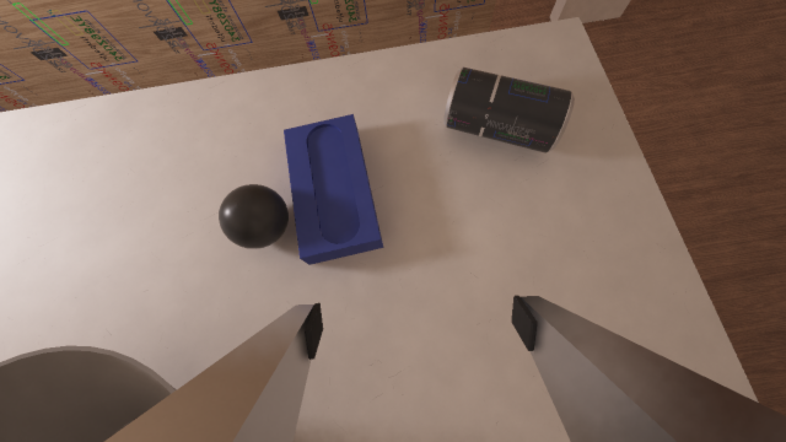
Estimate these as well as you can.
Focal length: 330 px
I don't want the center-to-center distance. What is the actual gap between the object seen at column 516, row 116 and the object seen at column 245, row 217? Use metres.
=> Roughly 0.20 m
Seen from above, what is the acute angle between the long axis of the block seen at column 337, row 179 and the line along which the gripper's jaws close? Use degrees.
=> Roughly 79 deg
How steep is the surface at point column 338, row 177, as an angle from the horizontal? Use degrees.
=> Roughly 0 deg
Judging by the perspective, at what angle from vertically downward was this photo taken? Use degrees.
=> Roughly 20 deg
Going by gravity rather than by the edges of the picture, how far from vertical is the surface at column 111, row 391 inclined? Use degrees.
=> Roughly 28 deg
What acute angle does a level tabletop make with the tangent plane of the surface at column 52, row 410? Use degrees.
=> Roughly 62 deg
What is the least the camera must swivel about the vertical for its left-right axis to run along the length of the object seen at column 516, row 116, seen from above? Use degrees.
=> Roughly 20 deg
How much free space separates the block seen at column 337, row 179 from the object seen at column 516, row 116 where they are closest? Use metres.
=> Roughly 0.10 m
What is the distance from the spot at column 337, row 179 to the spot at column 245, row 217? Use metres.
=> Roughly 0.10 m
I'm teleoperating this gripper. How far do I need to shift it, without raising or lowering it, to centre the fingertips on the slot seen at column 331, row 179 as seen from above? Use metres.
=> Roughly 0.17 m
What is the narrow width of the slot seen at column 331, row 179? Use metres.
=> Roughly 0.04 m
